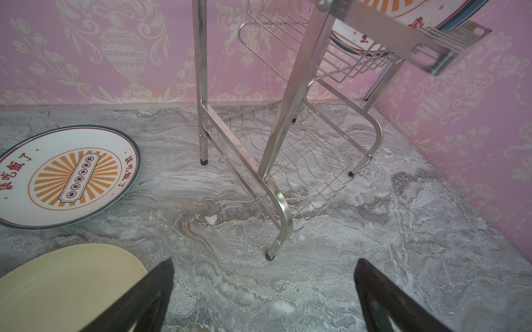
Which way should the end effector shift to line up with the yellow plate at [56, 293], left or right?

Left.

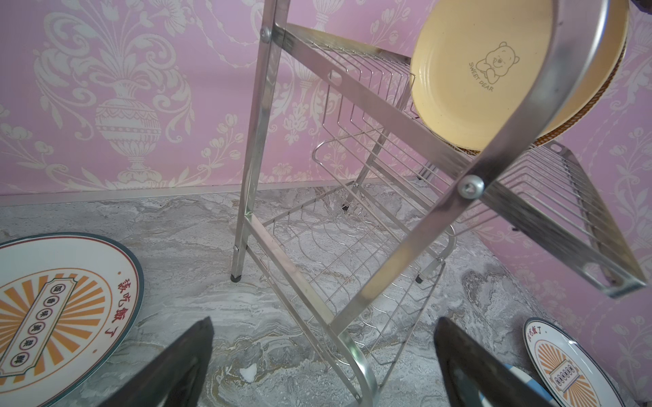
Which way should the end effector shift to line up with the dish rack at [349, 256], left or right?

Right.

